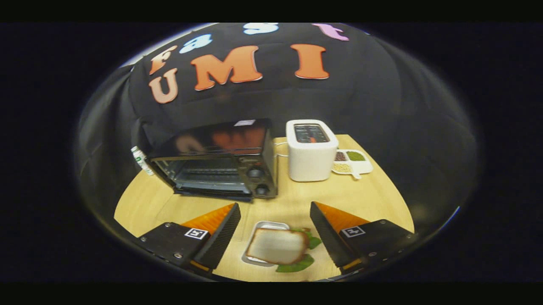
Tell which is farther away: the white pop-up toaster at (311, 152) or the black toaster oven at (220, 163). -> Farther: the black toaster oven
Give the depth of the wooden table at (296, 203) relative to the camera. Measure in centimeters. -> 35.4 centimeters from the camera.
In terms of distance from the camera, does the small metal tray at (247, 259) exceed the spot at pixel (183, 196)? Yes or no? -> No
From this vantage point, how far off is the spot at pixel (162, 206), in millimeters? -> Roughly 359 millimeters from the viewpoint.
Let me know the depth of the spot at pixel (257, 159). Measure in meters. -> The camera is 0.243 meters from the spot at pixel (257, 159).
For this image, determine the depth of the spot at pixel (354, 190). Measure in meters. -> 0.358 meters from the camera.
